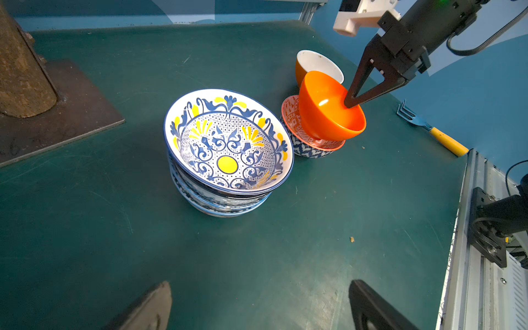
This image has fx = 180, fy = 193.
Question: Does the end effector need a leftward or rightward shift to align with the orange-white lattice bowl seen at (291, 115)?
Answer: right

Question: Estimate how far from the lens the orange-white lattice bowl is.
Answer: 298 mm

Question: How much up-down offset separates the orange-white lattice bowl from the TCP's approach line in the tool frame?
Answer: up by 35 mm

